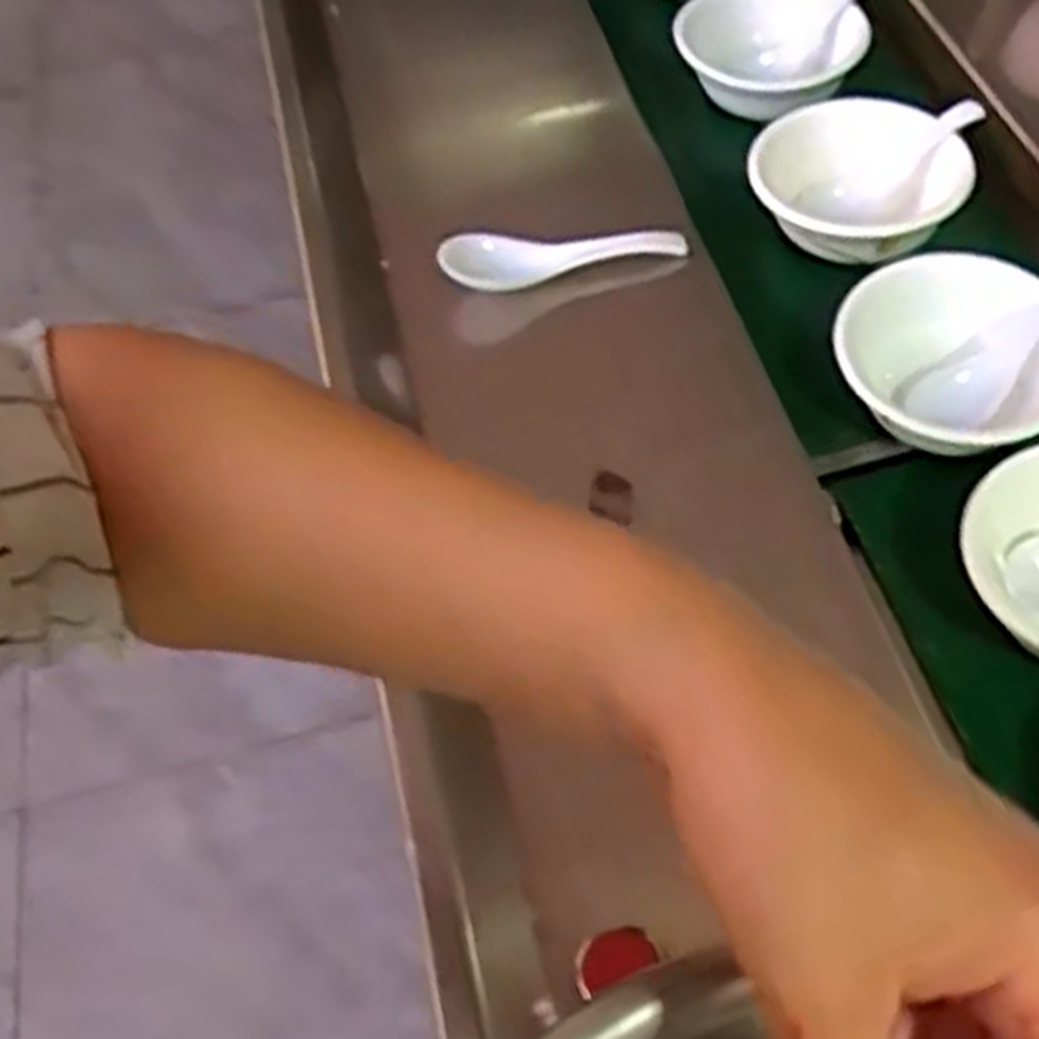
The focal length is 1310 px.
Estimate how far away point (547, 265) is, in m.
0.64
